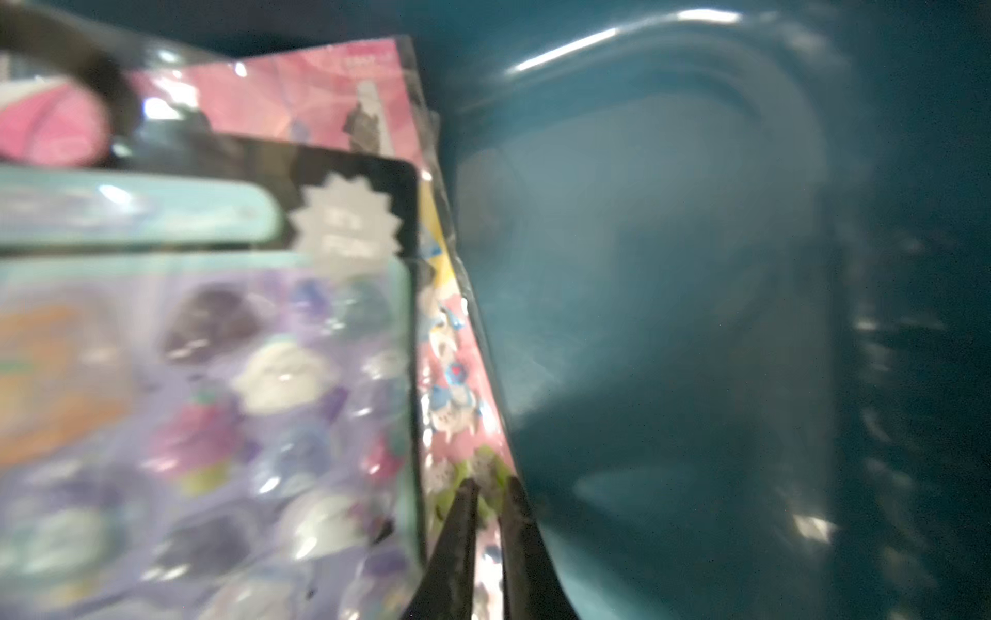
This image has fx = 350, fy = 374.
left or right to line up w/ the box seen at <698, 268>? right
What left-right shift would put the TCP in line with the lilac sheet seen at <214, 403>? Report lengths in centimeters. left: 6
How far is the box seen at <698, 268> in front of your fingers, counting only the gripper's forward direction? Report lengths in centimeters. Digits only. 1
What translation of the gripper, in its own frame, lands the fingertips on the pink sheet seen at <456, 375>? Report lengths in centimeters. left: 1, up: 3, forward: 2
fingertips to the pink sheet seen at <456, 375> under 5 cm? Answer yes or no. Yes.
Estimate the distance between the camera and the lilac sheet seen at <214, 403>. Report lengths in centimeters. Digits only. 7
